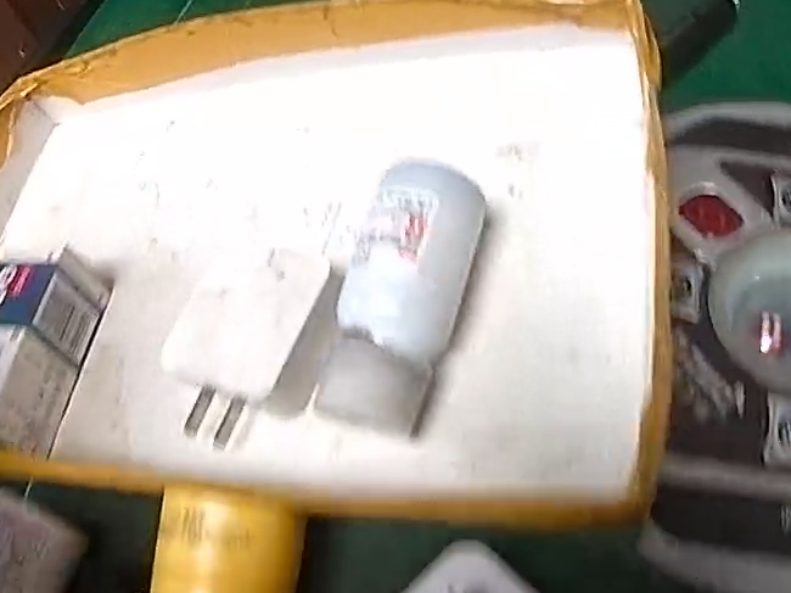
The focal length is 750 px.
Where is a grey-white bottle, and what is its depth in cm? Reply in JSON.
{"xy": [400, 283], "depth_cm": 20.4}
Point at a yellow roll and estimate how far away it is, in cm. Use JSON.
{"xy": [225, 555], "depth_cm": 17.8}
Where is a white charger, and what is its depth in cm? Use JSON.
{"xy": [245, 334], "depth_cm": 22.2}
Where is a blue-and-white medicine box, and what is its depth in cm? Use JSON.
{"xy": [18, 345], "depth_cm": 23.5}
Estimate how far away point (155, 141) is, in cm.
31.0
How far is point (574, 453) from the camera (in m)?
0.199
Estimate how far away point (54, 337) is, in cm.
25.0
